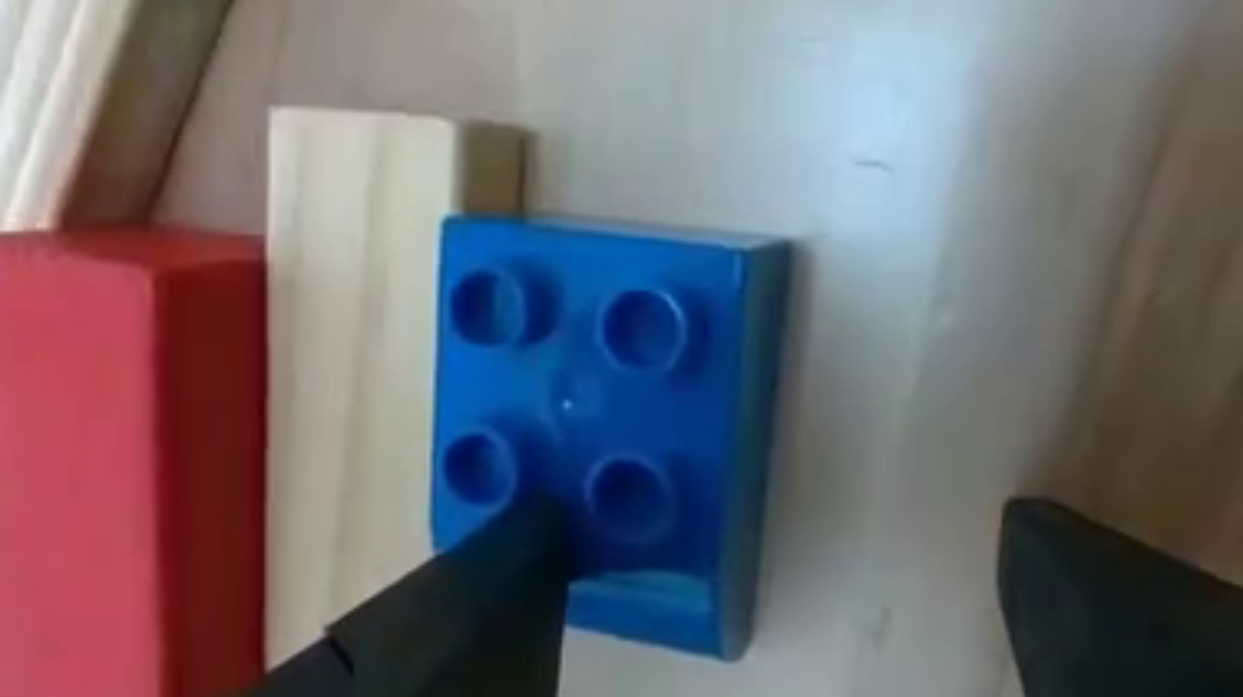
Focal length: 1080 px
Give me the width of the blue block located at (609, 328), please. 34 mm
